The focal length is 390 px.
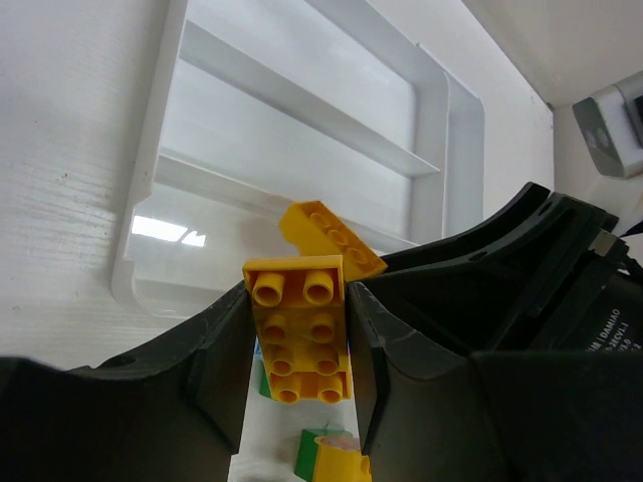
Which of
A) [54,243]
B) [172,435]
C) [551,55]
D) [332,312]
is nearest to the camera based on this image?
[172,435]

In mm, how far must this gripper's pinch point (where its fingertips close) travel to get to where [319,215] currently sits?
80

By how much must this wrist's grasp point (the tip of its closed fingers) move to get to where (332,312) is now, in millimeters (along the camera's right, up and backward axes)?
(9, -6, 18)

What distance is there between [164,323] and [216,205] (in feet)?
0.258

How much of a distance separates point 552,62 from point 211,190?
2.226ft

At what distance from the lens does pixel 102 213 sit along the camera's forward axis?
0.680 ft

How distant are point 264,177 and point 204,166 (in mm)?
45

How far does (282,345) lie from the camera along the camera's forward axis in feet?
0.455

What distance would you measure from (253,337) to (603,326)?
0.496ft

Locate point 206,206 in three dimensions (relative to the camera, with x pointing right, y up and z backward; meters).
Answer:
(-0.073, 0.025, -0.245)

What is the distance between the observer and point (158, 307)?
8.71 inches

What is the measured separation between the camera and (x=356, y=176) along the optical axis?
0.340 meters

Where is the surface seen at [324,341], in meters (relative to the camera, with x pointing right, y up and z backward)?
(0.000, -0.032, -0.132)

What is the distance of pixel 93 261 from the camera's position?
203 mm

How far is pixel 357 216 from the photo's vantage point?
1.112 ft

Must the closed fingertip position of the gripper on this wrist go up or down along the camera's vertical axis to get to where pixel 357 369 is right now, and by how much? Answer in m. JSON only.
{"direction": "down", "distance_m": 0.019}

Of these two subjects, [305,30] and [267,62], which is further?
[305,30]

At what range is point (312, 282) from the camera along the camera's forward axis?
12.0 cm

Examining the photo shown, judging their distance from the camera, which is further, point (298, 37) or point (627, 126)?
point (298, 37)

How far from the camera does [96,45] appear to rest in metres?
0.210

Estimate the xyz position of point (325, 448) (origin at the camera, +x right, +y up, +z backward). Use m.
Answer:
(0.001, -0.130, -0.252)

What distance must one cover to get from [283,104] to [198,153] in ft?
0.255

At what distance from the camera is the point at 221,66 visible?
0.814ft

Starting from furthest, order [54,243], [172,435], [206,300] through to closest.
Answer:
1. [206,300]
2. [54,243]
3. [172,435]

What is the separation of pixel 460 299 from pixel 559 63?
0.675 m

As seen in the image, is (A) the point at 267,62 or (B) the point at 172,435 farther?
(A) the point at 267,62

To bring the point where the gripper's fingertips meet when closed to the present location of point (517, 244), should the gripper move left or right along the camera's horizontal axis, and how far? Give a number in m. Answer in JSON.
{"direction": "right", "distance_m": 0.087}
